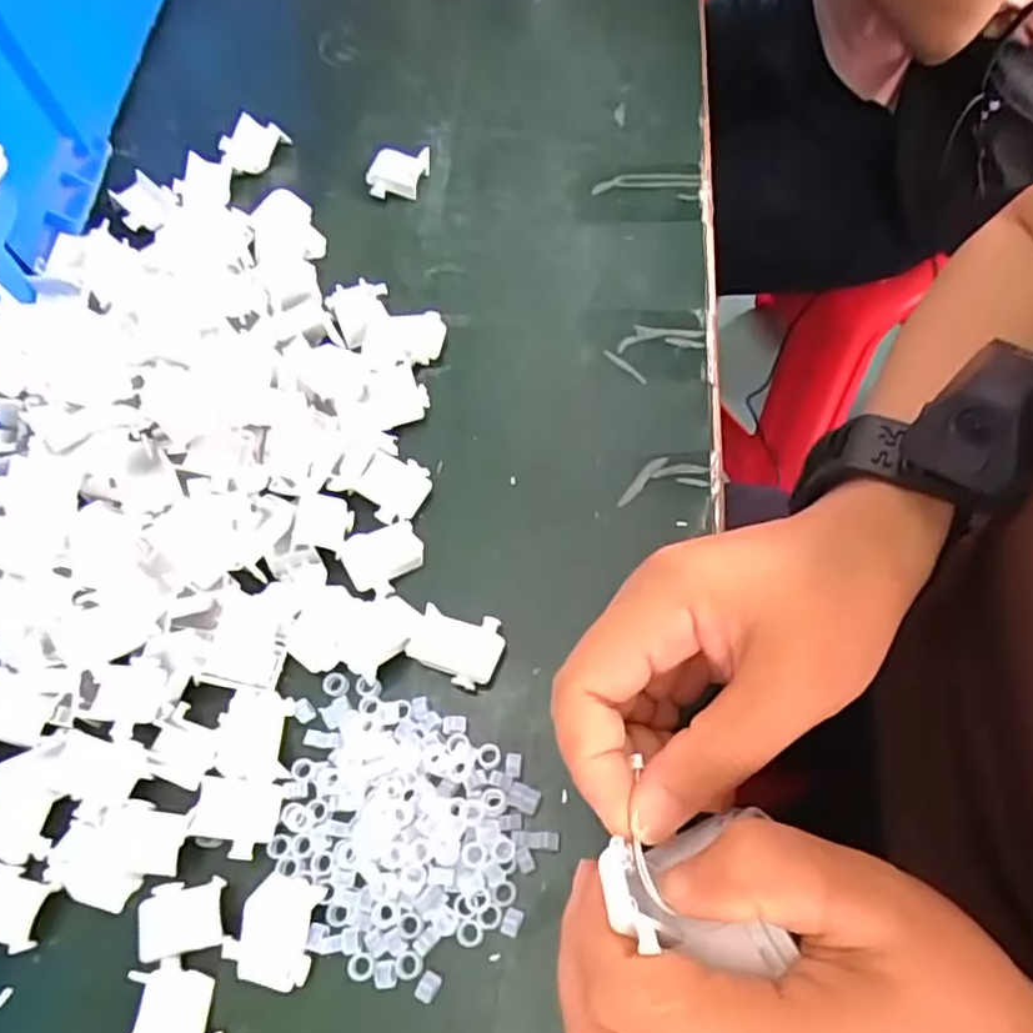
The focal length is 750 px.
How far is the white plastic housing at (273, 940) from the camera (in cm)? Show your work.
Opposite edges: (292, 877), (257, 985)
Real size ≈ 3.9 cm
Size in pixels = √((292 − 257)² + (985 − 877)²) = 114 px
Distance = focal length × real size / size in pixels = 750 × 3.9 / 114 = 25.7 cm
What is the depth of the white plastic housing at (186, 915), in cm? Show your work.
Opposite edges: (140, 962), (224, 881)
Real size ≈ 4.1 cm
Size in pixels = √((224 − 140)² + (962 − 881)²) = 117 px
Distance = focal length × real size / size in pixels = 750 × 4.1 / 117 = 26.3 cm
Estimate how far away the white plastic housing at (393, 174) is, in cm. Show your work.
Opposite edges: (365, 174), (429, 174)
Real size ≈ 3.4 cm
Size in pixels = 429 − 365 = 64 px
Distance = focal length × real size / size in pixels = 750 × 3.4 / 64 = 39.8 cm
